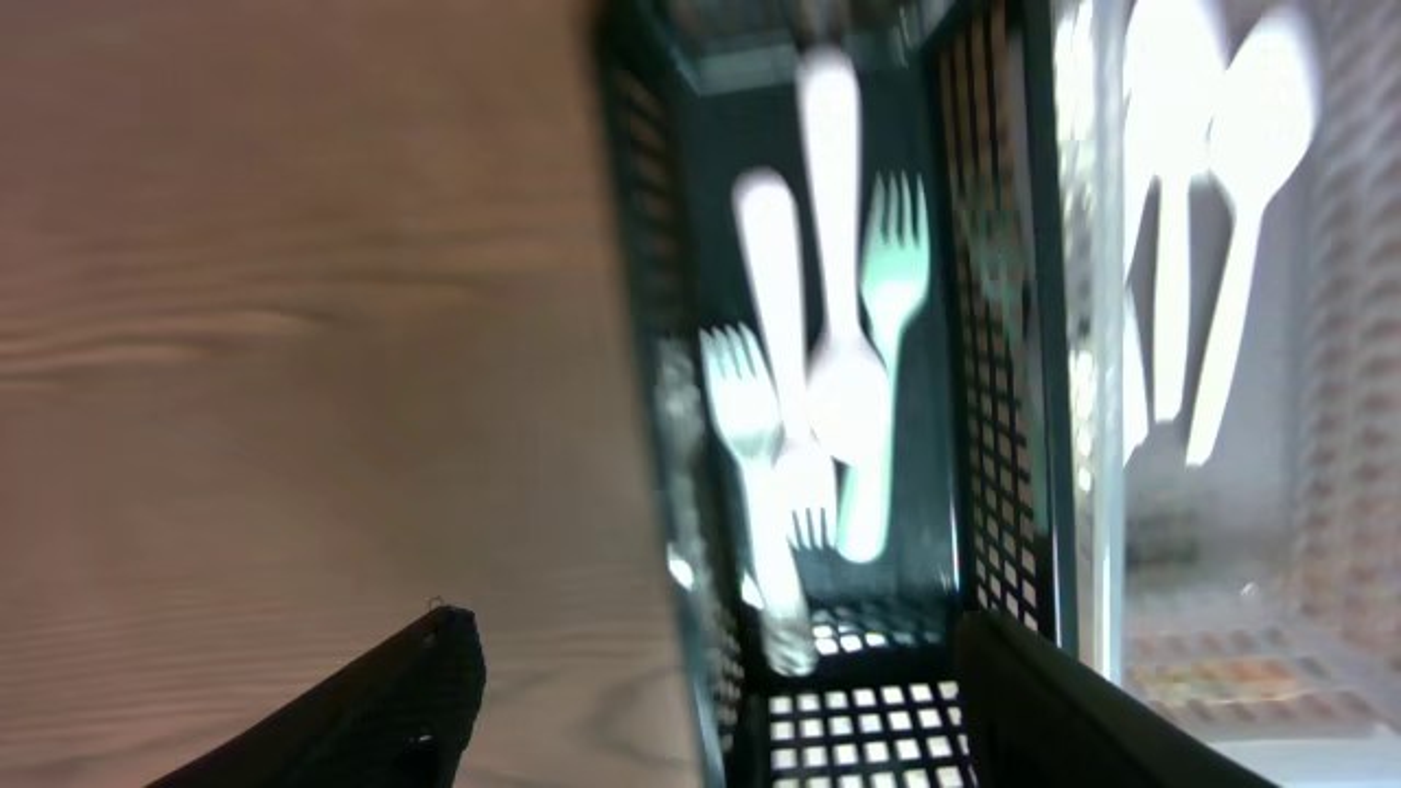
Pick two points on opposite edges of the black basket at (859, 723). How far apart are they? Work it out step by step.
Real size ≈ 13.2 cm
Opposite edges: (644, 401), (1063, 378)
Apparent size = √((1063 − 644)² + (401 − 378)²) = 420 px
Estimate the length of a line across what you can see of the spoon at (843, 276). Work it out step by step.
Real size ≈ 16.8 cm
Opposite edges: (835, 48), (850, 461)
Apparent size = √((850 − 835)² + (461 − 48)²) = 413 px
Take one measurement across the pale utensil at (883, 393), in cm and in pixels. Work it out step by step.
Real size ≈ 16.5 cm
Opposite edges: (868, 560), (904, 177)
Apparent size = √((904 − 868)² + (560 − 177)²) = 385 px
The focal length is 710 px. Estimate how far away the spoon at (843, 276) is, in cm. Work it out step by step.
Depth = focal length × real size ÷ apparent size = 710 × 16.8 ÷ 413 = 28.9 cm
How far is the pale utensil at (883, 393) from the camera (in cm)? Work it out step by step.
Depth = focal length × real size ÷ apparent size = 710 × 16.5 ÷ 385 = 30.4 cm
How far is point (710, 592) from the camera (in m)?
0.27
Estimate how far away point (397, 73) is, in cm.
29.3
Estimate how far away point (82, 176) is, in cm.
31.0
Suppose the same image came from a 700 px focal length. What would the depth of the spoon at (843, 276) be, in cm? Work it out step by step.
Depth = focal length × real size ÷ apparent size = 700 × 16.8 ÷ 413 = 28.5 cm
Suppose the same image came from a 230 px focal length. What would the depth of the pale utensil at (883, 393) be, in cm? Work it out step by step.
Depth = focal length × real size ÷ apparent size = 230 × 16.5 ÷ 385 = 9.9 cm
